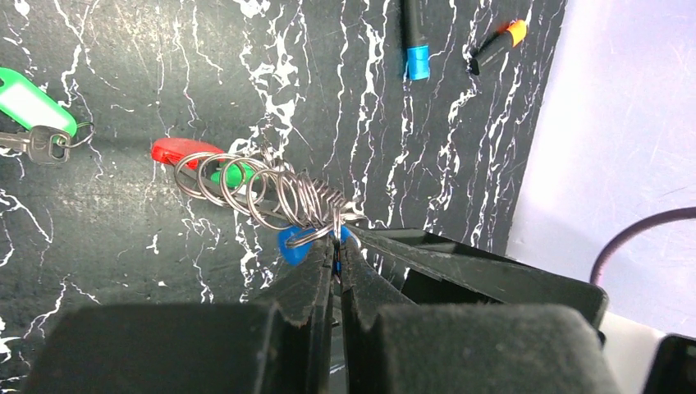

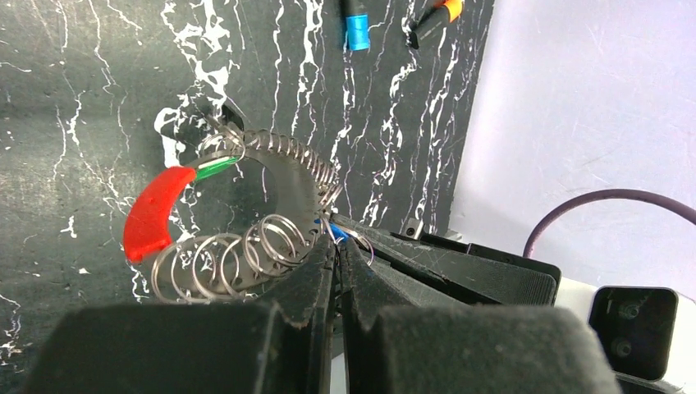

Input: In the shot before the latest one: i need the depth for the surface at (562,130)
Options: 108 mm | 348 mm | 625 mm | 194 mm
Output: 625 mm
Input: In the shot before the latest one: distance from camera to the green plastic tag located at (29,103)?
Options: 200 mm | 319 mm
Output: 200 mm
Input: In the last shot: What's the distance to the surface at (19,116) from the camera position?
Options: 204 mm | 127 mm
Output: 204 mm
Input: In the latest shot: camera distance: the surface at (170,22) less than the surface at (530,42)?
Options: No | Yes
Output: Yes
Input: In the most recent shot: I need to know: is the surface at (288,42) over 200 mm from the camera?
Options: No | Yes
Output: Yes
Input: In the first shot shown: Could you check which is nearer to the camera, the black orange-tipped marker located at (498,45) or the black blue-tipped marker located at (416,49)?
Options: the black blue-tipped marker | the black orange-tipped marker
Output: the black blue-tipped marker
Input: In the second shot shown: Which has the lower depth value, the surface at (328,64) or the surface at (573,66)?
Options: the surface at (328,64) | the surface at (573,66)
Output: the surface at (328,64)
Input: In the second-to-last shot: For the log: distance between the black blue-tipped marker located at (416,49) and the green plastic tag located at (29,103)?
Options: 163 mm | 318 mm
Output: 318 mm
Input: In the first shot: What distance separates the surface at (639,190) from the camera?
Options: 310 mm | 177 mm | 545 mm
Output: 545 mm
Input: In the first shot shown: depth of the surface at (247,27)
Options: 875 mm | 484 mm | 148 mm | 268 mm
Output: 268 mm
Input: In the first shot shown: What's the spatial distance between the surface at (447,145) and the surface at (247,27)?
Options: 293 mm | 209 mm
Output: 293 mm
